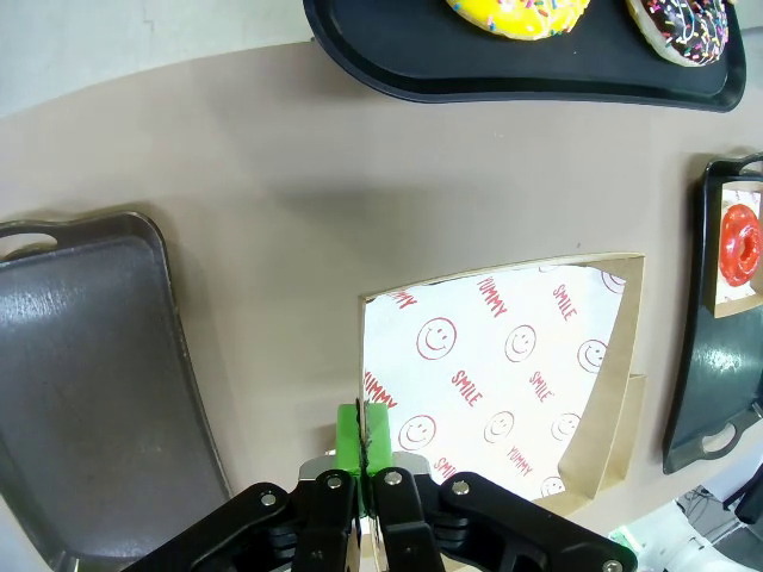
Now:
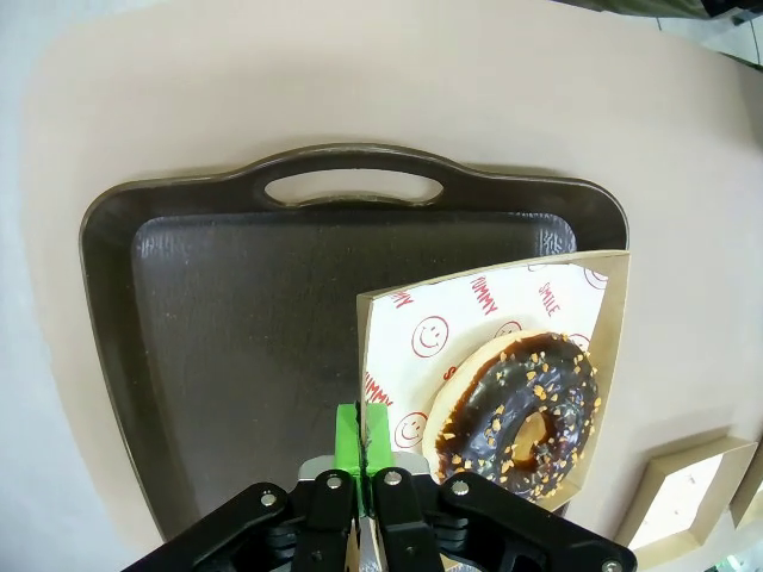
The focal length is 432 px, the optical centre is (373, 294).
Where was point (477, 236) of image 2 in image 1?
[87, 262]
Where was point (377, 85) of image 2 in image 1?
[24, 178]
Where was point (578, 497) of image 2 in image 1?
[267, 469]
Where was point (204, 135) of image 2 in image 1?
out of view
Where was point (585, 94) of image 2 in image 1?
[147, 137]
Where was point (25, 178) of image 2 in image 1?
out of view
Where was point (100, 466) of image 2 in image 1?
out of view
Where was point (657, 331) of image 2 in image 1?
[271, 314]
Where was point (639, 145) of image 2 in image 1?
[202, 160]
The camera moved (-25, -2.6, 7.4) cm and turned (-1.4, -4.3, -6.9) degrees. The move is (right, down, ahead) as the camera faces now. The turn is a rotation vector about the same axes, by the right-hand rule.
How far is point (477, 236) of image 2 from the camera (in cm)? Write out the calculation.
Same point in image 1: (87, 262)
Lens distortion: too large to triangulate
Depth ≈ 22.5 cm
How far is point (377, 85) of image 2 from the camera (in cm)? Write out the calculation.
Same point in image 1: (24, 178)
Lens distortion: too large to triangulate
Depth ≈ 20.1 cm
